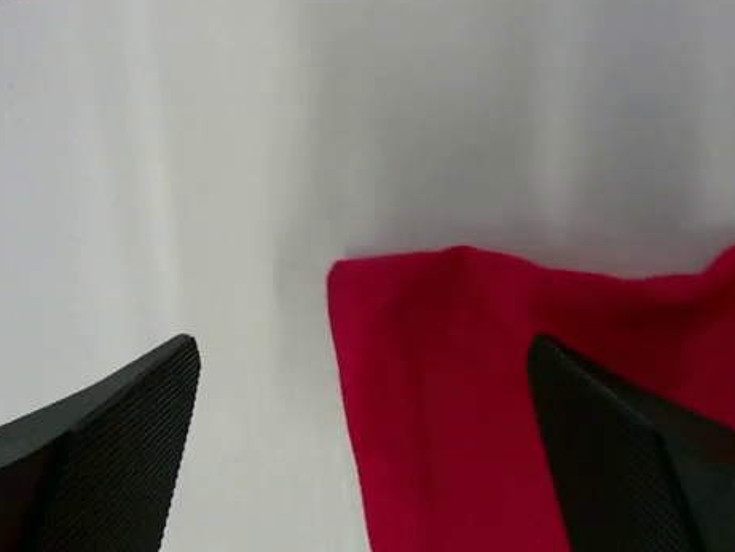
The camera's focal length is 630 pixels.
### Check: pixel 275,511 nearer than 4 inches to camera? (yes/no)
No

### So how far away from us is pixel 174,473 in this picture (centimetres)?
13.4 centimetres, roughly.

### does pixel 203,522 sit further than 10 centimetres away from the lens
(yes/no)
Yes

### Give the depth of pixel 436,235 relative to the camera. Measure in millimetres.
Pixel 436,235 sits about 158 millimetres away.

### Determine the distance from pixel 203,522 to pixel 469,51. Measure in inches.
roughly 7.2 inches

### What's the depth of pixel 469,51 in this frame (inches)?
I'd estimate 5.7 inches.

